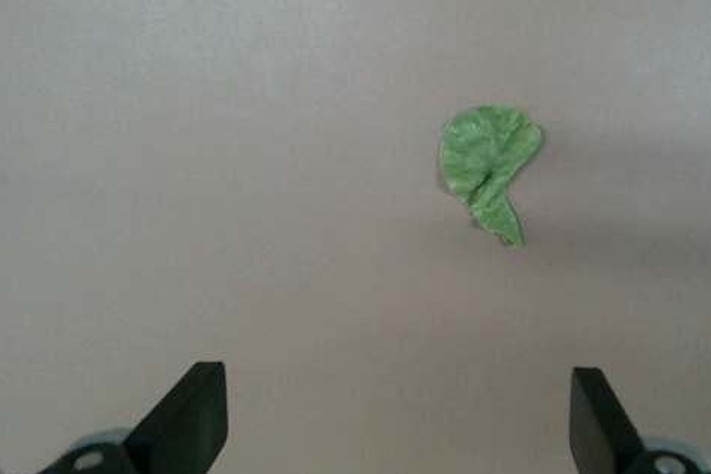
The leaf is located 445 millimeters from the end effector's fingertips.
